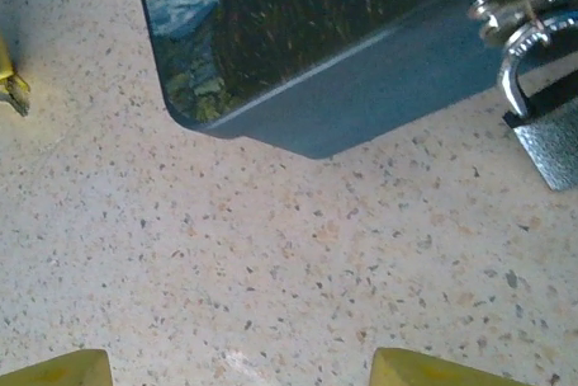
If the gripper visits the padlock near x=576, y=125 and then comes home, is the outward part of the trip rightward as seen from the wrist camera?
yes
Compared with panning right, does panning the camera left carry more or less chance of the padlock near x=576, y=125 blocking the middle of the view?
less
